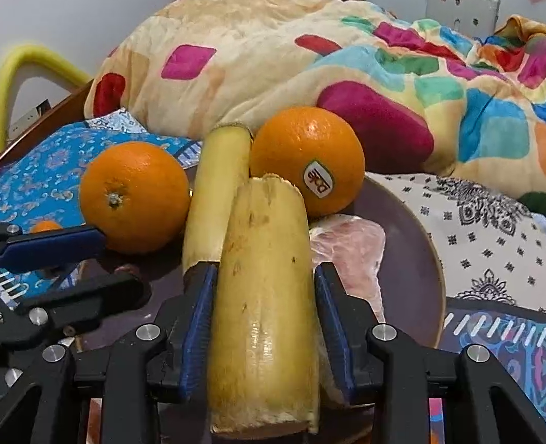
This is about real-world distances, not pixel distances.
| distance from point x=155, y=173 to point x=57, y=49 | 133 centimetres |
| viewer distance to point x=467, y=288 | 16 centimetres |
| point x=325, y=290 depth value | 10 centimetres |
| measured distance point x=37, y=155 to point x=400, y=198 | 36 centimetres |
